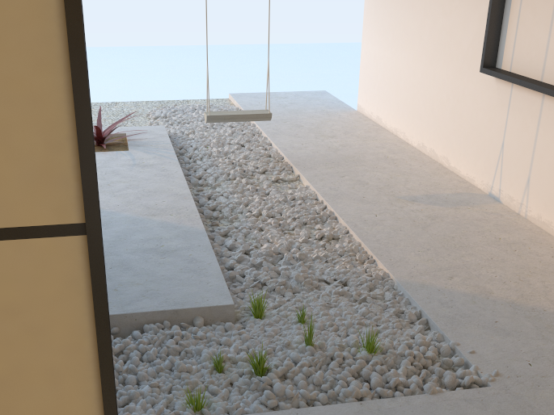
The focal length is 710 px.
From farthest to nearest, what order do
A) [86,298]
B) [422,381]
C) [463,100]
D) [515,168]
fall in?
[463,100]
[515,168]
[422,381]
[86,298]

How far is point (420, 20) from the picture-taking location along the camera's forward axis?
560 centimetres

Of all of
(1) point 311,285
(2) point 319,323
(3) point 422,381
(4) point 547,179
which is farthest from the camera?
(4) point 547,179

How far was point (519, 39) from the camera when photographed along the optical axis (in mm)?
4275

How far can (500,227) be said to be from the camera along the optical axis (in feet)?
13.6

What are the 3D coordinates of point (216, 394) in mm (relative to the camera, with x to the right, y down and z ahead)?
(-221, 683, 2555)

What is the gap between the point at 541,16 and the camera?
13.3 ft

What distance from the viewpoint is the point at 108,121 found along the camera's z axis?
671 cm

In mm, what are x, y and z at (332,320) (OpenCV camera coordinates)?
(243, 493, 3080)

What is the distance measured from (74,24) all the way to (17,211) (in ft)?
0.63

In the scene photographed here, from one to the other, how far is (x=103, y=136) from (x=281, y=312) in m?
2.96

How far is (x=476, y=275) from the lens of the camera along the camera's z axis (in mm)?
3507

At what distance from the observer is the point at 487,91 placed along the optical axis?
4.68m

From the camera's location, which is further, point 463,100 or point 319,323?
point 463,100

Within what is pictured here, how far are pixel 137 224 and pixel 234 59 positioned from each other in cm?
1147

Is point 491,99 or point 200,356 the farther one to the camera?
point 491,99

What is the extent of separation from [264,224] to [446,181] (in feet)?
4.87

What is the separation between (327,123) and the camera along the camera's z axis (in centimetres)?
652

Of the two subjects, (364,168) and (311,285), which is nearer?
(311,285)

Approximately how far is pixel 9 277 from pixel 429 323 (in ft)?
8.51

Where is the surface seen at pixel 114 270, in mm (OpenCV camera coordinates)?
(-765, 298, 3326)

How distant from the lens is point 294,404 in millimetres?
2497

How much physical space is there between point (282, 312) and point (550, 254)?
1574 mm
